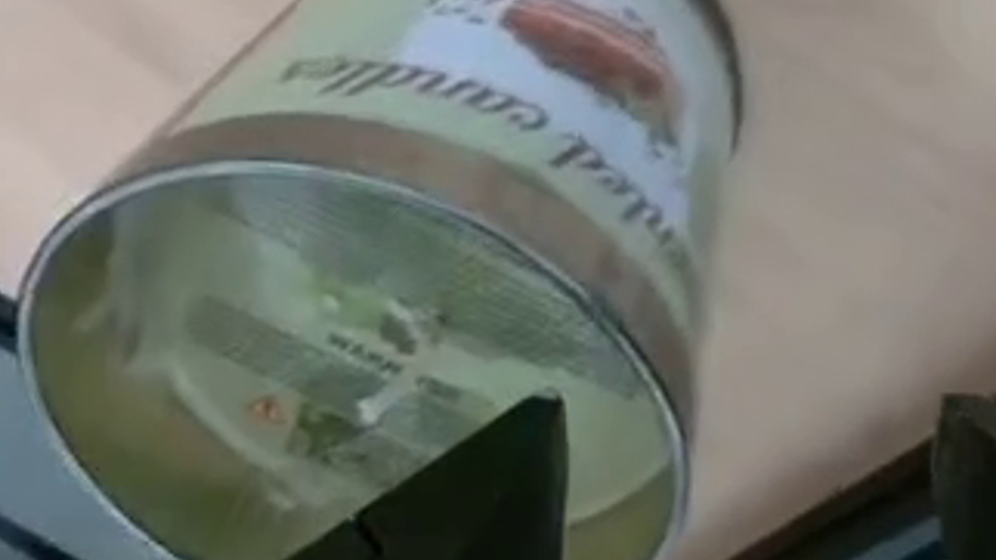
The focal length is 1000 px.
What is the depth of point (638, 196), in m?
0.116
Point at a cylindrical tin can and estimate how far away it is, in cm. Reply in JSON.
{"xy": [419, 174], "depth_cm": 9.8}
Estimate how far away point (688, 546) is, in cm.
25.9
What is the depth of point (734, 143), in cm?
18.7
